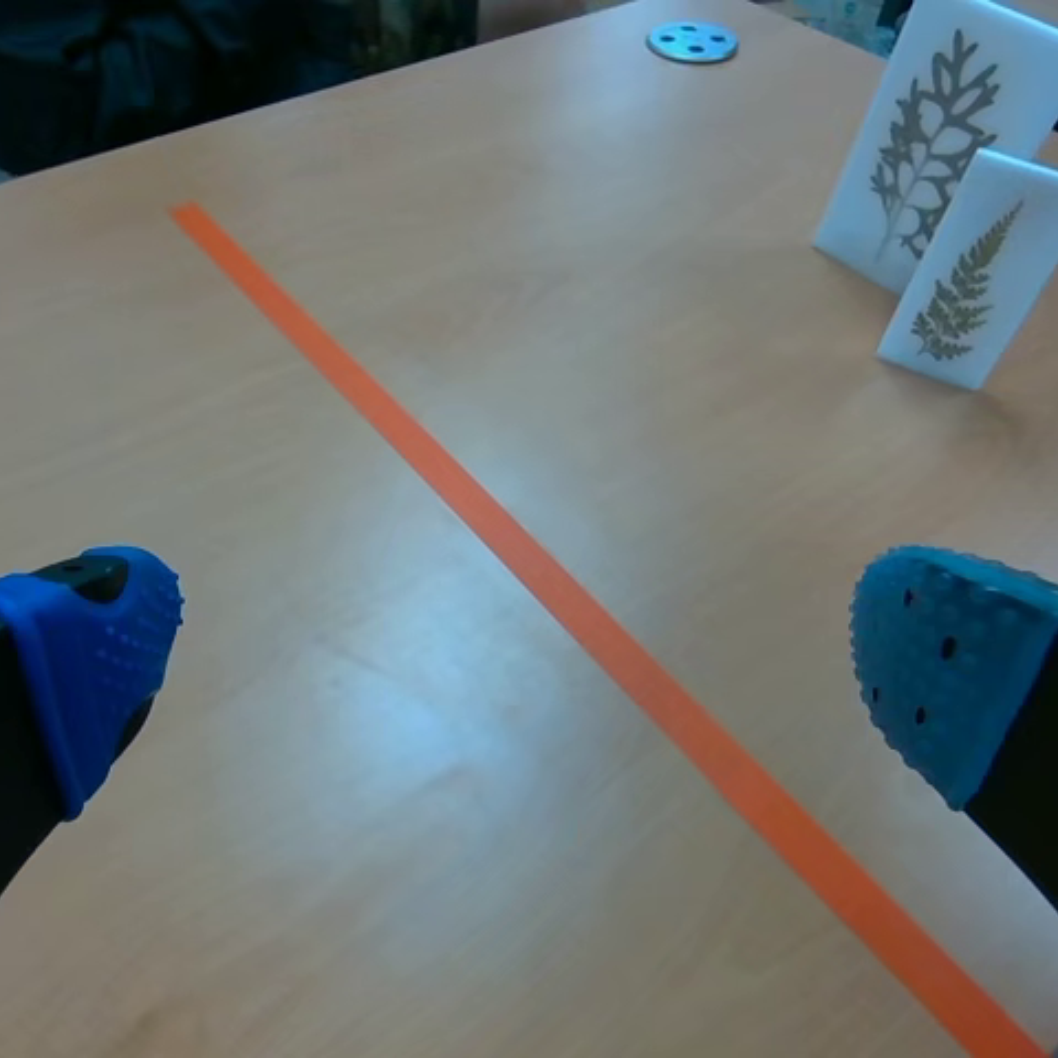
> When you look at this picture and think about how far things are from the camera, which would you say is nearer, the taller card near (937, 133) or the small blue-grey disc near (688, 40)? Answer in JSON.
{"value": "taller card"}
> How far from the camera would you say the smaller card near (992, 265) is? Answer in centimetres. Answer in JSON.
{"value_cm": 41.8}
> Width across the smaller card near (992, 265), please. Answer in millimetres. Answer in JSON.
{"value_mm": 57}
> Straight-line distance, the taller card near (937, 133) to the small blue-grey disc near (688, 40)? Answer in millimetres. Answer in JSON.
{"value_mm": 355}
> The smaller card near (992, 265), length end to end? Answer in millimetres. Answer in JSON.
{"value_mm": 113}
